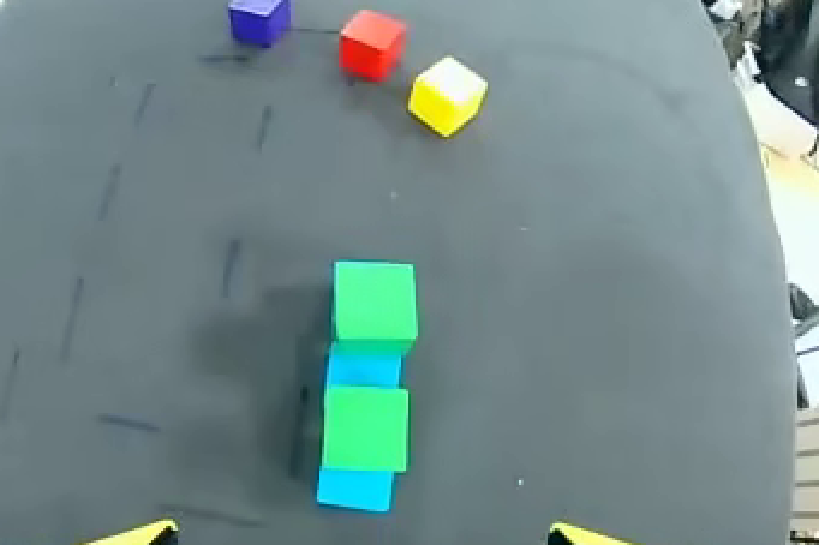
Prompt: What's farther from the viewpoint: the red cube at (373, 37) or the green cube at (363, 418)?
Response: the red cube

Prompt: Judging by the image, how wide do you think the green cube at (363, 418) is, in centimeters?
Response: 2.9 cm

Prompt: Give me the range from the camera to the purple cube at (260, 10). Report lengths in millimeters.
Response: 260 mm

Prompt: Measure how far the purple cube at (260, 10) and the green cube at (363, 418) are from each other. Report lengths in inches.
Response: 10.1 in

